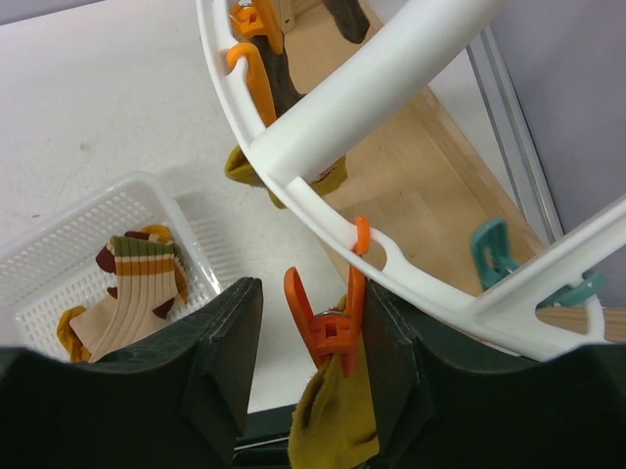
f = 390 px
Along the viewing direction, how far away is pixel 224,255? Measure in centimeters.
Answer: 56.1
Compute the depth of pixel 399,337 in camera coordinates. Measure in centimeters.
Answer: 8.7
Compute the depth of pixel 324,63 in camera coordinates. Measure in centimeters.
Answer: 59.8
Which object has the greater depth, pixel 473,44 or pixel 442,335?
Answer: pixel 473,44
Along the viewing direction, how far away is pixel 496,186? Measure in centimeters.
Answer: 49.9
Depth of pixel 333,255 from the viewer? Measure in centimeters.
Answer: 50.7
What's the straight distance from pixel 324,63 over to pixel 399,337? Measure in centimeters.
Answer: 58.6
